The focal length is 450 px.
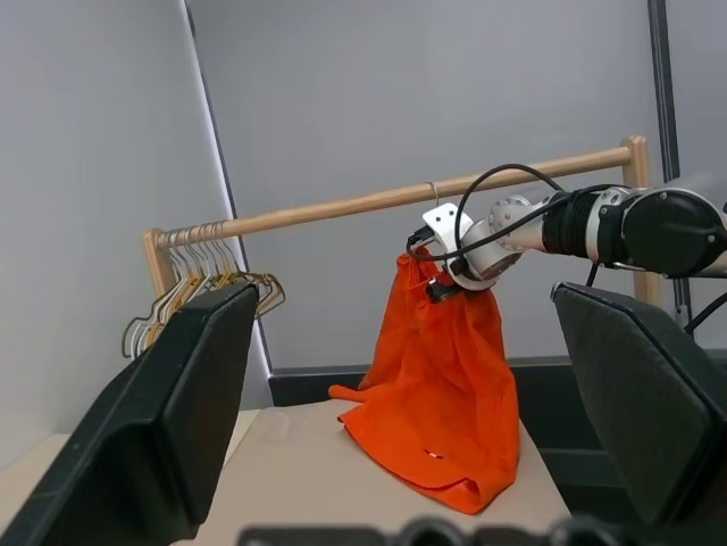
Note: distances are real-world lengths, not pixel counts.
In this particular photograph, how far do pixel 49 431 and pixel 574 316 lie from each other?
0.911m

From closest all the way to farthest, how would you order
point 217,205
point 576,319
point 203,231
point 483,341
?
point 576,319
point 483,341
point 203,231
point 217,205

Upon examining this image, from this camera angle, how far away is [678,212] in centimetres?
30.7

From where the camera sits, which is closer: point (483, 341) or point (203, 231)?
point (483, 341)

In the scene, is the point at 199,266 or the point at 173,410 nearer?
the point at 173,410

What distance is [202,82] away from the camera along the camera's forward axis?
4.320 feet

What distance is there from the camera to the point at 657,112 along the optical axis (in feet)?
3.516

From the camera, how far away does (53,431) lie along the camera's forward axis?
760 mm

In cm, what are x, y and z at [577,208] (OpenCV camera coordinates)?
(18.6, -5.7, 38.4)

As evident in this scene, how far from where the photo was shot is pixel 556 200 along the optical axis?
40.6 cm

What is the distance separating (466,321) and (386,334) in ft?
0.627

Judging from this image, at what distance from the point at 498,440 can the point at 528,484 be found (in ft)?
0.206

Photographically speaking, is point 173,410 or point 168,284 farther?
point 168,284

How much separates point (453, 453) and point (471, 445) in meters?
0.025

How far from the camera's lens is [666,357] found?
0.225 feet

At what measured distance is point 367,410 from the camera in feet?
2.082

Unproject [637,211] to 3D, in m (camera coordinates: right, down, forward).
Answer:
(0.206, -0.047, 0.331)

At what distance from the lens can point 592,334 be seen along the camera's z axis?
0.293 ft

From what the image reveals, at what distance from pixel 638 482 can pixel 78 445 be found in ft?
0.287

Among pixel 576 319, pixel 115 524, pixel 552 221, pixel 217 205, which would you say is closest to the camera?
pixel 115 524

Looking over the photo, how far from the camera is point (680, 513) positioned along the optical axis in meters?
0.065

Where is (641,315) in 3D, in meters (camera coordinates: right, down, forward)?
(0.049, 0.007, 0.078)

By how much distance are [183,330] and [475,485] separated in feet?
1.501
